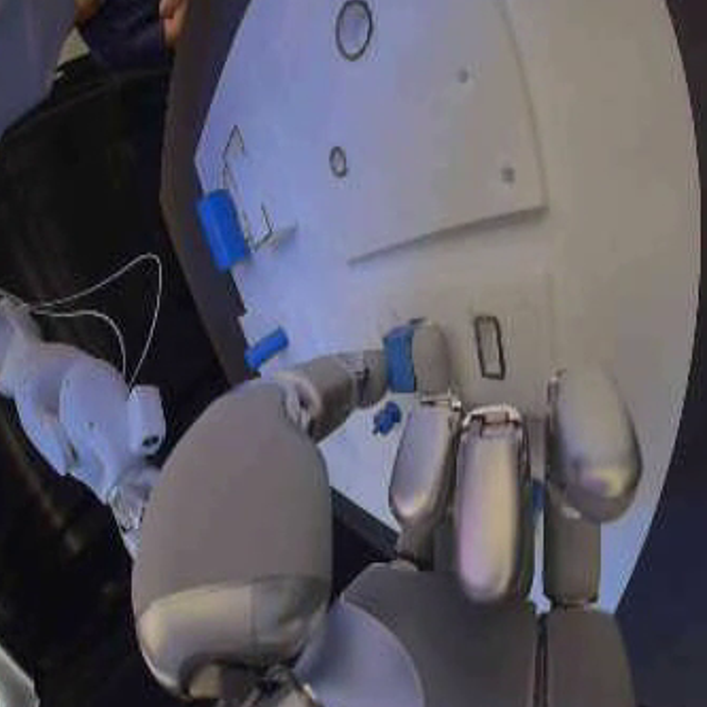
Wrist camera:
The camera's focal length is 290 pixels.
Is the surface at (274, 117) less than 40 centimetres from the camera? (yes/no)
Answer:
yes
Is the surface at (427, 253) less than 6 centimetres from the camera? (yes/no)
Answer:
no
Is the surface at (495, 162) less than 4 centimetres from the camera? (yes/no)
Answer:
no
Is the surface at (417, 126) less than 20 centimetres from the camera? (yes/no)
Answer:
yes
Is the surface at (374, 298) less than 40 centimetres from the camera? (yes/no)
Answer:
yes
